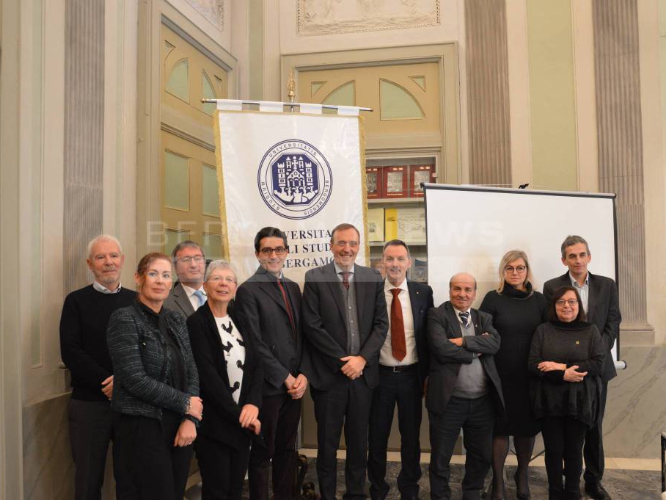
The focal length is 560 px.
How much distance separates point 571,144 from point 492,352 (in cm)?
215

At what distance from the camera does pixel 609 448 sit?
3989 millimetres

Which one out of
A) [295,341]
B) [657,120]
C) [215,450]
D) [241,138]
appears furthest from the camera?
[657,120]

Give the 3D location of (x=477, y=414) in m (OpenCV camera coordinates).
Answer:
(0.72, 0.82, 2.81)

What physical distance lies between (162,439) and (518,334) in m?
1.89

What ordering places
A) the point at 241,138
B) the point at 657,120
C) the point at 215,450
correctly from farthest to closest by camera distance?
the point at 657,120
the point at 241,138
the point at 215,450

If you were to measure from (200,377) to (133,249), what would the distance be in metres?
1.28

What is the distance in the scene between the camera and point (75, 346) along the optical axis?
231 cm

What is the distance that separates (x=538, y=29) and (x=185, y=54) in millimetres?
2621

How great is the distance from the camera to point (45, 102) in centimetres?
250

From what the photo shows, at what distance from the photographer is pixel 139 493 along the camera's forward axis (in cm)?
192

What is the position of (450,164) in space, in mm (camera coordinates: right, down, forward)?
(918, -670, 4407)

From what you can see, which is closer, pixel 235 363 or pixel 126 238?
pixel 235 363

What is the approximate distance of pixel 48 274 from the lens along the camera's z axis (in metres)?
2.49

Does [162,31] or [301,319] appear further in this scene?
[162,31]

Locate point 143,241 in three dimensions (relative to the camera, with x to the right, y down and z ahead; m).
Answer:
(-1.13, -0.05, 3.32)

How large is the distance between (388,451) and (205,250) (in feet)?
6.39

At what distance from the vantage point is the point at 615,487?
10.9 ft

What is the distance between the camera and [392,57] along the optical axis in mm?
4476

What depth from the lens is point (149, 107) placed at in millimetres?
3345

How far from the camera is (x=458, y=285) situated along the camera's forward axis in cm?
287

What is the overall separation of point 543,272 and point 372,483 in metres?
1.69
